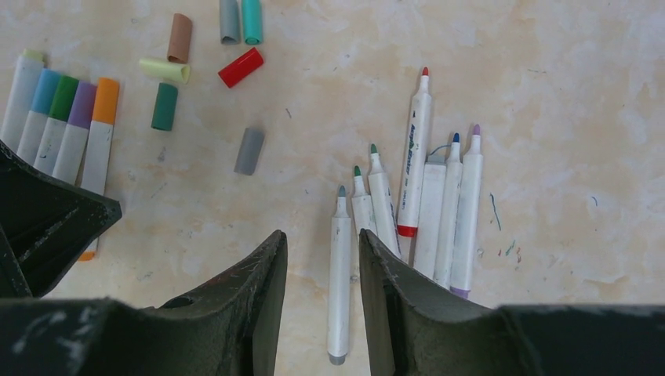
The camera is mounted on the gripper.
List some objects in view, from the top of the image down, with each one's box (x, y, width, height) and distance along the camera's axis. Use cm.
1. teal marker cap: [242, 0, 21, 45]; 22.4 cm
2. gray marker cap: [220, 0, 21, 45]; 22.4 cm
3. brown marker cap: [167, 13, 26, 50]; 22.6 cm
4. red marker cap: [218, 48, 45, 41]; 22.3 cm
5. white marker: [0, 49, 44, 103]; 22.5 cm
6. white marker: [397, 67, 35, 196]; 21.6 cm
7. white marker: [16, 68, 45, 97]; 22.2 cm
8. green marker cap: [49, 75, 30, 46]; 22.4 cm
9. white marker: [33, 75, 45, 100]; 22.1 cm
10. yellow marker cap: [92, 78, 27, 47]; 22.6 cm
11. white marker: [79, 78, 41, 183]; 22.8 cm
12. white marker: [53, 81, 43, 103]; 22.2 cm
13. green marker cap: [151, 83, 27, 48]; 22.3 cm
14. white marker: [450, 125, 33, 173]; 21.1 cm
15. gray marker cap: [234, 128, 30, 47]; 22.1 cm
16. white marker: [434, 133, 29, 156]; 21.2 cm
17. white marker: [368, 144, 33, 114]; 21.6 cm
18. white marker: [413, 155, 33, 125]; 21.2 cm
19. white marker: [352, 166, 25, 70]; 21.5 cm
20. white marker: [328, 186, 24, 179]; 21.6 cm

